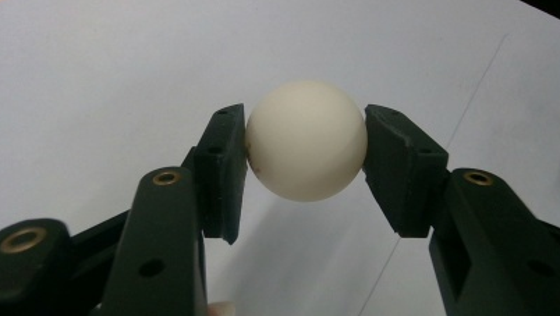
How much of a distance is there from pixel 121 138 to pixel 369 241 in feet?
0.492

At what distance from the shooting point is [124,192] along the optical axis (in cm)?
15.9

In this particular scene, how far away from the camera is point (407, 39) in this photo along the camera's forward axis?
9.52 inches

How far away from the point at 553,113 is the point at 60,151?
335 millimetres

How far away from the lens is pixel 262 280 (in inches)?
5.82

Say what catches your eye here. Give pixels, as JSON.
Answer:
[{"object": "white ball", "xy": [307, 139]}]

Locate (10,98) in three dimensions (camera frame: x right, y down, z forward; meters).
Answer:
(-0.157, -0.035, 0.177)

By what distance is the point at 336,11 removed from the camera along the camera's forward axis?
24.6 centimetres

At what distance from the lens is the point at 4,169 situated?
0.519ft

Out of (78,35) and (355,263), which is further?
(78,35)

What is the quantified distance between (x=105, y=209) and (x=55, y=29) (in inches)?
5.44

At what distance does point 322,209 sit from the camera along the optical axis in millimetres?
168

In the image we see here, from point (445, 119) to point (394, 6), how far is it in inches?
4.64

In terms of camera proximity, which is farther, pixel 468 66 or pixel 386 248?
pixel 468 66

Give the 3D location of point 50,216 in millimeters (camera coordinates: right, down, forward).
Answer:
(-113, 29, 150)

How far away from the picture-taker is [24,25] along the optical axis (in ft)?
0.665

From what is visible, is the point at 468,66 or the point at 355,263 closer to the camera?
the point at 355,263

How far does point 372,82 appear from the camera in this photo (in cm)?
21.6
